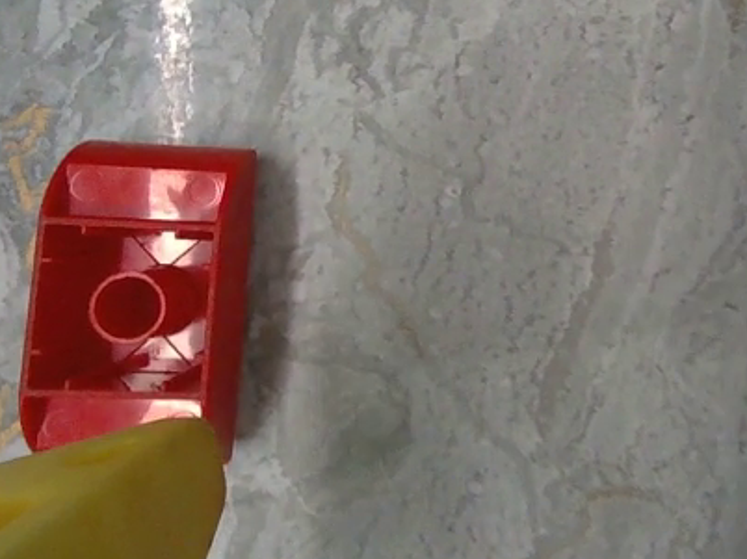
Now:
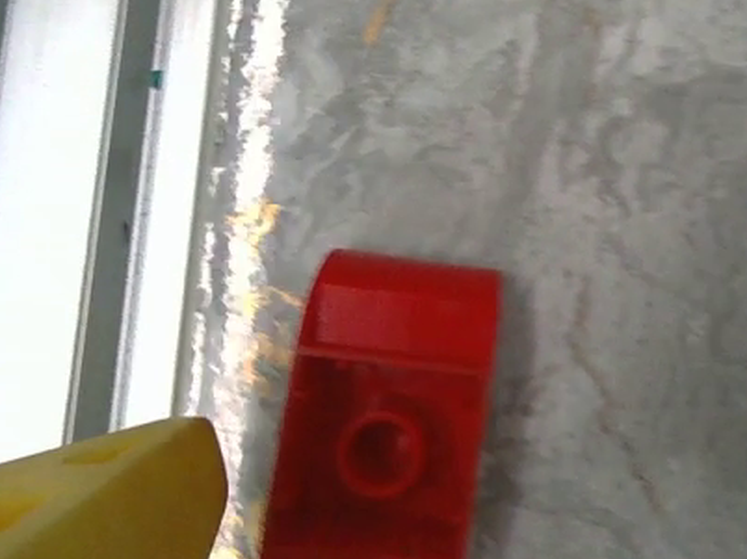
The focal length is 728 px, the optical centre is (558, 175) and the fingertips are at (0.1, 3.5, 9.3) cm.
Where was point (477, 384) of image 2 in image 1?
[221, 242]
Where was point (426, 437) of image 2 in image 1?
[175, 291]
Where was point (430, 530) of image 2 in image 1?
[183, 370]
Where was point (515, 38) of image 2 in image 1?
out of view
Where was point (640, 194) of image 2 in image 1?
[390, 76]
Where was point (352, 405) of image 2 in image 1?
[104, 269]
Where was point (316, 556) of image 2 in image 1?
[75, 398]
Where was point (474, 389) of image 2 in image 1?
[217, 246]
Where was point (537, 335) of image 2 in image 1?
[301, 208]
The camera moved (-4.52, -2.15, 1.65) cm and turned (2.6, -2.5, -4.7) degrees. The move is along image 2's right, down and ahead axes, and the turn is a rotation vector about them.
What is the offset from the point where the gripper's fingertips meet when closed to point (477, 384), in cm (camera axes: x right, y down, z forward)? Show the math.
In image 1: (221, 242)
Lens distortion: small
Without the rotation = (221, 242) rotated by (-2.6, 2.5, 4.7) degrees = (252, 248)
Shift in x = 252 - 477 = -225 px
Pixels from centre = 252 - 558 = -306 px
Depth = (focal length * move right - pixels from centre * move ahead) / shift = (728 * (-4.52) - (-306) * 1.65) / (-225) = (-3290.56 - (-504.9)) / (-225) = -2785.66 / (-225) = 12.4 cm
Right of the camera = (x - centre x) * depth / focal length = (477 - 558) * 12.4 / 728 = -1.4 cm
Down from the camera = (y - centre y) * depth / focal length = (384 - 175) * 12.4 / 728 = 3.6 cm
Offset = (right, down, depth) - fingertips = (-1.4, 3.6, 12.4) - (0.1, 3.5, 9.3) = (-1.5, 0.1, 3.1) cm
Would closing now pinch that exact spot? no
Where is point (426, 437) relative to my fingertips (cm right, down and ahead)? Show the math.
In image 1: (175, 291)
Lens distortion: small
Without the rotation = (175, 291) rotated by (-2.6, 2.5, 4.7) degrees = (203, 292)
Shift in x = 203 - 426 = -223 px
Pixels from centre = 203 - 558 = -355 px
Depth = (focal length * move right - pixels from centre * move ahead) / shift = (728 * (-4.52) - (-355) * 1.65) / (-223) = (-3290.56 - (-585.75)) / (-223) = -2704.81 / (-223) = 12.1 cm
Right of the camera = (x - centre x) * depth / focal length = (426 - 558) * 12.1 / 728 = -2.2 cm
Down from the camera = (y - centre y) * depth / focal length = (437 - 175) * 12.1 / 728 = 4.4 cm
Offset = (right, down, depth) - fingertips = (-2.2, 4.4, 12.1) - (0.1, 3.5, 9.3) = (-2.3, 0.9, 2.8) cm
Would closing now pinch that exact spot? no
